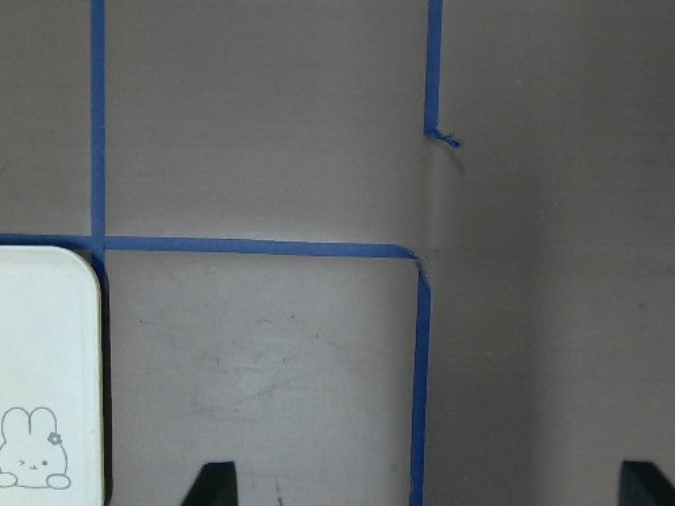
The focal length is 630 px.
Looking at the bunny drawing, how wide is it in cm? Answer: 5cm
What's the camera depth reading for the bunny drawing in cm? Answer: 47cm
